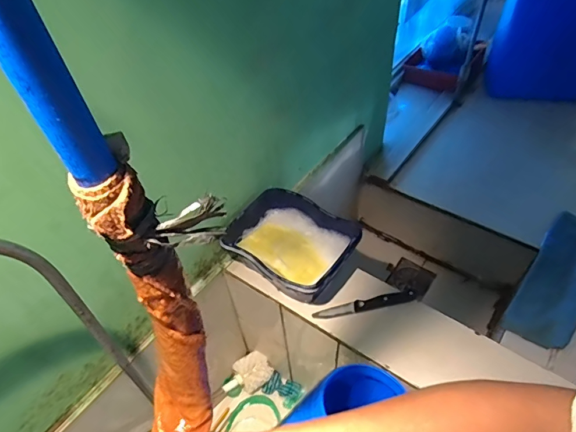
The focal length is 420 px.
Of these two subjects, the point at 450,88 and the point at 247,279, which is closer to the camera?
the point at 247,279

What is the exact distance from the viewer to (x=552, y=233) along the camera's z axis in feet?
3.20

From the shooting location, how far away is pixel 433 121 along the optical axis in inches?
56.21

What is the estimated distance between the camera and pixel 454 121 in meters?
1.50

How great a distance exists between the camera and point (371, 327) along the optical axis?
0.65 m

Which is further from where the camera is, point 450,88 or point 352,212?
point 450,88

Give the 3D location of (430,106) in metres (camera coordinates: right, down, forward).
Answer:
(0.485, -0.370, 1.448)

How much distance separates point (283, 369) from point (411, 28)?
1231 millimetres

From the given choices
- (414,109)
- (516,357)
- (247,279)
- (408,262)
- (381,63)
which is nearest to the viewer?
(516,357)

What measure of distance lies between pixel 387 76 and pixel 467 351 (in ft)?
2.31

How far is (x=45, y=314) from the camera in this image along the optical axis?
50.7 cm

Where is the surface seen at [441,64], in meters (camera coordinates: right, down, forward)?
(0.522, -0.514, 1.453)

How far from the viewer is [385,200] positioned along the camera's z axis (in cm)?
116.1

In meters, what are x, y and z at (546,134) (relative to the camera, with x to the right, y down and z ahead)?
(0.938, -0.295, 1.532)

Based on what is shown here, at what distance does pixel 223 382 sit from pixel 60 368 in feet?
1.54

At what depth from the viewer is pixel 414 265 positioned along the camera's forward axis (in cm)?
120.5

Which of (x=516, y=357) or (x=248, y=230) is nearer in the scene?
(x=516, y=357)

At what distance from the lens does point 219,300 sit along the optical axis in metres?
0.98

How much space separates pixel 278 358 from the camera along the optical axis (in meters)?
0.94

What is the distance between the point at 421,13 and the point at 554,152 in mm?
698

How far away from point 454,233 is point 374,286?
47.5 centimetres

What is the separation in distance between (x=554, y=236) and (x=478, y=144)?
2.188 ft

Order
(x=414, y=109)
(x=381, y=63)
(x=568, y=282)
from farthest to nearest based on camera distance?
(x=414, y=109), (x=381, y=63), (x=568, y=282)
